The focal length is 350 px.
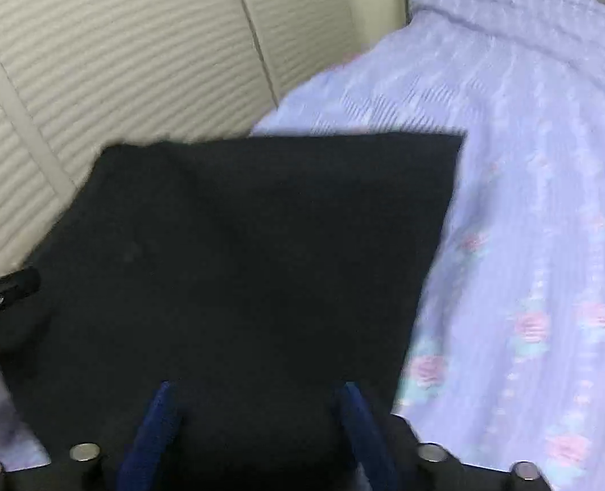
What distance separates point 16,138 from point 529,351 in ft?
3.17

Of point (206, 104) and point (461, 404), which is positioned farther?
point (206, 104)

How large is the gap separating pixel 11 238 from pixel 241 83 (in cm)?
93.4

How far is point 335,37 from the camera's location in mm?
1633

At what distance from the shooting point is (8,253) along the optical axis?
2.091ft

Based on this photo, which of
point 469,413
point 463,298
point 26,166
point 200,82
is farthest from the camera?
point 200,82

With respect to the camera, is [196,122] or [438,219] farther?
[196,122]

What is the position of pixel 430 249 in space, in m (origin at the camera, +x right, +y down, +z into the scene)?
(0.085, 0.001, 0.223)

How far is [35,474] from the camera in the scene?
0.172ft

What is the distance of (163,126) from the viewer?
0.98 m

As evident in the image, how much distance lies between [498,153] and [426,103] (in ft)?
0.45

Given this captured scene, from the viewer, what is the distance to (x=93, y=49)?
707 millimetres

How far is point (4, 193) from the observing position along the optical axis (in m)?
0.60

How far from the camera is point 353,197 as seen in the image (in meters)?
0.25

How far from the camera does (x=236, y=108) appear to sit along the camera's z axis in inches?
47.77

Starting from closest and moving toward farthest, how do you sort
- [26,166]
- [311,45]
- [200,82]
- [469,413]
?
[469,413] → [26,166] → [200,82] → [311,45]

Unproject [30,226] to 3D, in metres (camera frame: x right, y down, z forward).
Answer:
(-0.665, -0.069, 0.681)

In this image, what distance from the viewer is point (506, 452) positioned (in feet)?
0.45

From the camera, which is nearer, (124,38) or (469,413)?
(469,413)

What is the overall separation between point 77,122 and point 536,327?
981mm

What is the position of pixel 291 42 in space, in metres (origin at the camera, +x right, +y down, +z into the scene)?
(-0.021, -0.897, 1.365)

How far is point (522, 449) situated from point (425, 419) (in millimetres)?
61

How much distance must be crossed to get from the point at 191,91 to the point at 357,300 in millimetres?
1056
